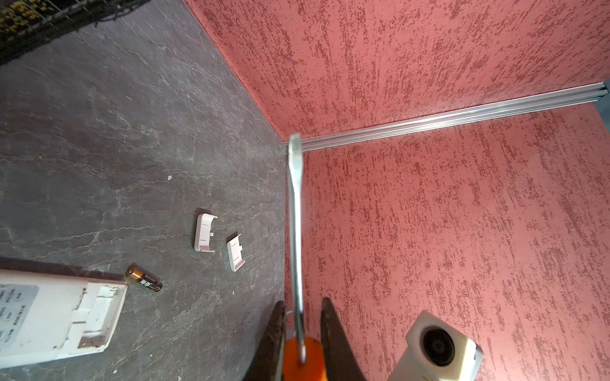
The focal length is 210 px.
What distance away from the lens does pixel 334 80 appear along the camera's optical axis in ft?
1.820

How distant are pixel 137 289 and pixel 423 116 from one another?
821 mm

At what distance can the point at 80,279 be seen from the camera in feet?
0.595

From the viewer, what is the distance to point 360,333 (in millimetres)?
619

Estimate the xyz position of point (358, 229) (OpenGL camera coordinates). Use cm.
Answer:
(18.4, -12.4, -70.1)

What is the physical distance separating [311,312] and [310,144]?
0.540m

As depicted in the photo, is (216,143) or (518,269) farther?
(518,269)

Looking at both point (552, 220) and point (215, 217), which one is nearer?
point (215, 217)

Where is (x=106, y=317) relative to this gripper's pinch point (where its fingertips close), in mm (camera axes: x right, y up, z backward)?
(-179, -59, -102)

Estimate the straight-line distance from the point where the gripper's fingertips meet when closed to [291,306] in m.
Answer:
0.673

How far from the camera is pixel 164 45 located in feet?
1.015

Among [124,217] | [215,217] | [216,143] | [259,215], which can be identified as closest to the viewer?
[124,217]

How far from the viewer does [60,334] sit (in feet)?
0.542

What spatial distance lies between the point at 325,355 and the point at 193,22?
1.588 feet

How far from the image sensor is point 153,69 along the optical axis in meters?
0.288

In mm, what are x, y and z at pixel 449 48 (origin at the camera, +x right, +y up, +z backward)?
(327, 292, -476)

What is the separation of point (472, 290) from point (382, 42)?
63.0 cm

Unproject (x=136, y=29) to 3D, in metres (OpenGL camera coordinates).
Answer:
(-0.209, 0.189, -0.270)

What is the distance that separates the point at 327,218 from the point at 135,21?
0.628 m

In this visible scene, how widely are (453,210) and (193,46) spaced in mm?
753

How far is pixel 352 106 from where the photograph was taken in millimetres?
653

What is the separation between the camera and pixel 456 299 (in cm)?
58.0

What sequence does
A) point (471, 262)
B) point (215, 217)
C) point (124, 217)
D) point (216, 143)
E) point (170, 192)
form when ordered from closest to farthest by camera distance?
point (124, 217) < point (170, 192) < point (215, 217) < point (216, 143) < point (471, 262)

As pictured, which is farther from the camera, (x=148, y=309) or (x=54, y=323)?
(x=148, y=309)

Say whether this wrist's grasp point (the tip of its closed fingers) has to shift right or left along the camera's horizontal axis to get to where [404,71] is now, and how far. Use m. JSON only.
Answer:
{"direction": "right", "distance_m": 0.254}

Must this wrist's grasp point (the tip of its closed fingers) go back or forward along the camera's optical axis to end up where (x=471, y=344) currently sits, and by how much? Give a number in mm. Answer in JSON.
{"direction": "forward", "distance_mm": 47}

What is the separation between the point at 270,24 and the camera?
1.384 ft
